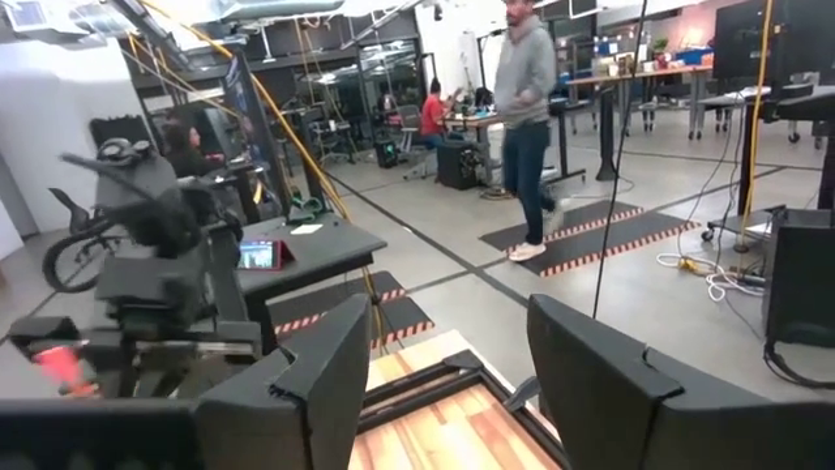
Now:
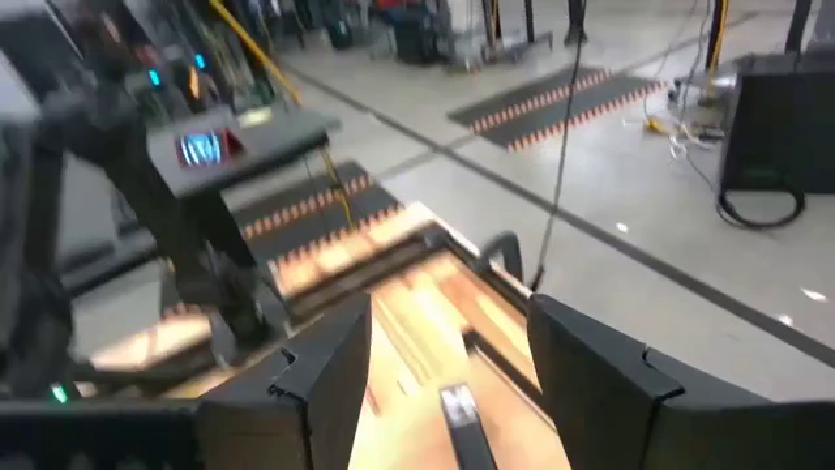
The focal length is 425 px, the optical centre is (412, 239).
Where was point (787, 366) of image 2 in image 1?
out of view
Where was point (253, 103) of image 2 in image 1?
[307, 215]
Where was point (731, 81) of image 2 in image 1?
[766, 229]
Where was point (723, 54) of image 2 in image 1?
[755, 202]
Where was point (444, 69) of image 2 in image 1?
[480, 194]
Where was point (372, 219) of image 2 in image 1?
[403, 335]
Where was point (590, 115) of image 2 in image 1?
[623, 249]
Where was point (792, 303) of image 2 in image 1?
out of view
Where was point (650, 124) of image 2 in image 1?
[685, 263]
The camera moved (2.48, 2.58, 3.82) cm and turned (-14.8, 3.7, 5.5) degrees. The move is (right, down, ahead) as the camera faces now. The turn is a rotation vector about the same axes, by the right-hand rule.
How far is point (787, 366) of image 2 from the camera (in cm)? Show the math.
Match in image 1: out of view, so can't triangulate
Estimated depth ≈ 134.2 cm
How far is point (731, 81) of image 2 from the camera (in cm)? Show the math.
Match in image 1: (766, 229)
Lens distortion: small
Without the rotation = (766, 229) rotated by (14.8, -3.7, -5.5) degrees = (730, 86)
Disparity in y = 86 - 81 = 5 px, too small to triangulate
Estimated depth ≈ 275.2 cm
